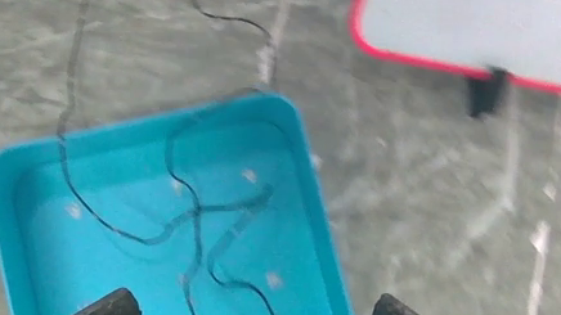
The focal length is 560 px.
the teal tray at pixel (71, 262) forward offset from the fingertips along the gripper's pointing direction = 0.13 meters
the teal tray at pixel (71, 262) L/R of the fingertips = left
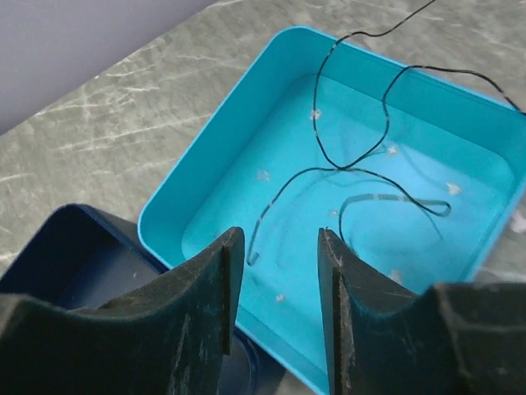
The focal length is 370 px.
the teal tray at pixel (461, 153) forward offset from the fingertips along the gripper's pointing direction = 0.10 meters
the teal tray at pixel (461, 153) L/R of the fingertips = right
